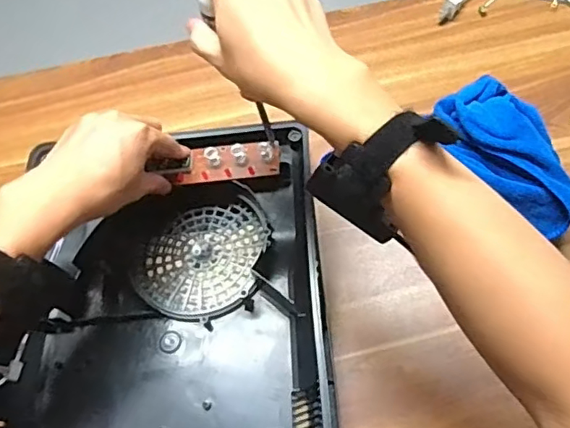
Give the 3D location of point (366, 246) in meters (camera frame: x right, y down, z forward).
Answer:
(0.084, 0.031, 0.537)

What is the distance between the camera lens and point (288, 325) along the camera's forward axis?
19.39 inches

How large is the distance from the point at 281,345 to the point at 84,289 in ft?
0.63

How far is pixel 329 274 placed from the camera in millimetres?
526

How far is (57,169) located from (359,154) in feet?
0.78

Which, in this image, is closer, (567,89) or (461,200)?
(461,200)

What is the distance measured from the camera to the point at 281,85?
1.077 feet

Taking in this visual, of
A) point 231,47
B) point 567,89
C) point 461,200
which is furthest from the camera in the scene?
point 567,89

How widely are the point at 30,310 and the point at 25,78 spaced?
31.5 cm

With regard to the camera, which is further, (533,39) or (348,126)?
(533,39)

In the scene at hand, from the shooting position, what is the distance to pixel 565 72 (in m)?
0.60

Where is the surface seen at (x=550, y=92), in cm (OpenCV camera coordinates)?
(30.9, -14.1, 58.8)

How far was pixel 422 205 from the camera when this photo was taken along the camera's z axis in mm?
302

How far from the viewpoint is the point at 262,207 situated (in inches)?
20.99

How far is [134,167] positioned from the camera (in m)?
0.45

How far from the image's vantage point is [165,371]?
1.612 ft

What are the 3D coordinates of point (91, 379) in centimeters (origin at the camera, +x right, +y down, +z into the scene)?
(-16.1, 14.0, 49.9)

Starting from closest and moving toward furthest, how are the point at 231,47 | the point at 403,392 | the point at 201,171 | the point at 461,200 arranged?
the point at 461,200
the point at 231,47
the point at 403,392
the point at 201,171

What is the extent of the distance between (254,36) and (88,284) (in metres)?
0.31

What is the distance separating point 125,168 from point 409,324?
27.9 centimetres

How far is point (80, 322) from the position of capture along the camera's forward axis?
1.689 ft

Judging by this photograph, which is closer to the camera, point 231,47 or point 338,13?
point 231,47
